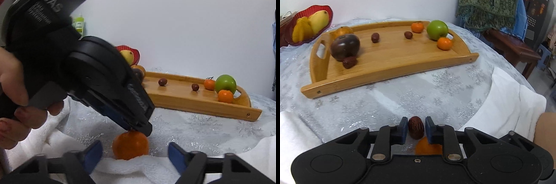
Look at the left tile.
How far should the jaws open to grab the mandarin located at (130, 145)? Answer: 39 mm.
Work out how far the mandarin located at (130, 145) is from the camera's viewpoint. Answer: 157 mm.
